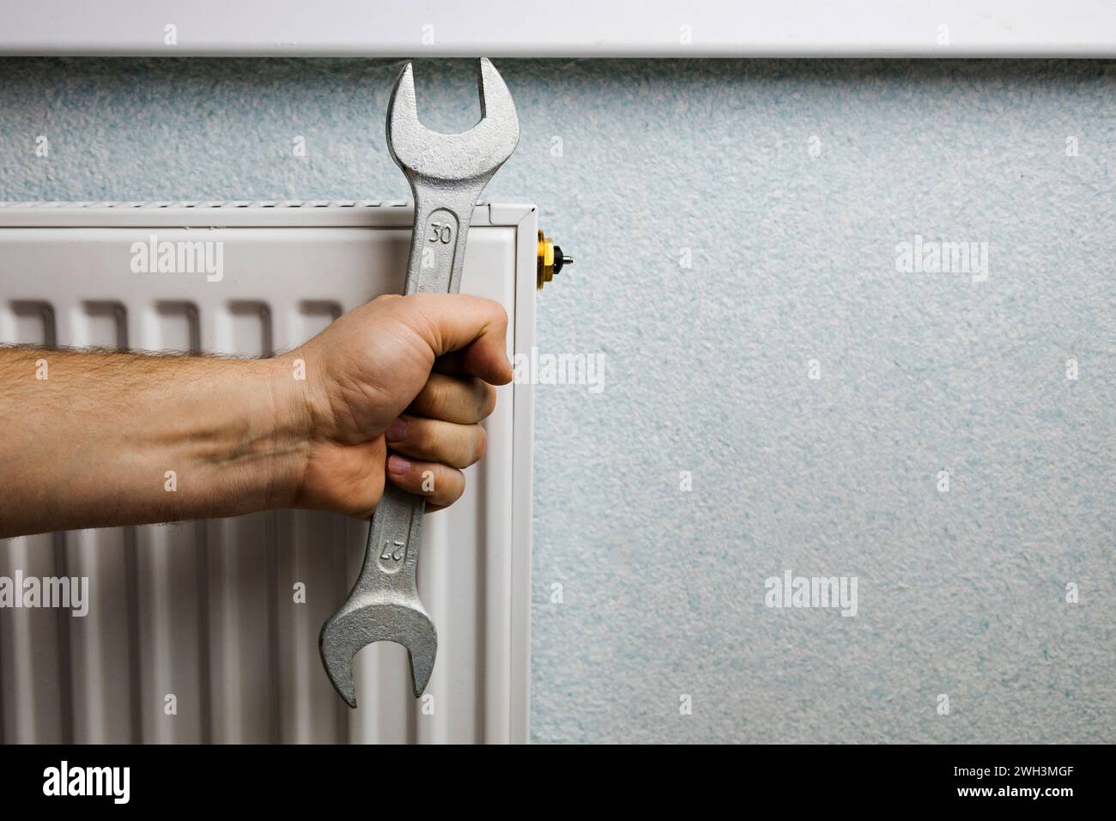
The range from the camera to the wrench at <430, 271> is 17.9 in.
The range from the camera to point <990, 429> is 23.7 in.
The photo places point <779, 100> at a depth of 23.0 in.
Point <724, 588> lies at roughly 24.0 in from the camera.
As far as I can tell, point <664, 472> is 23.7 in from the camera.
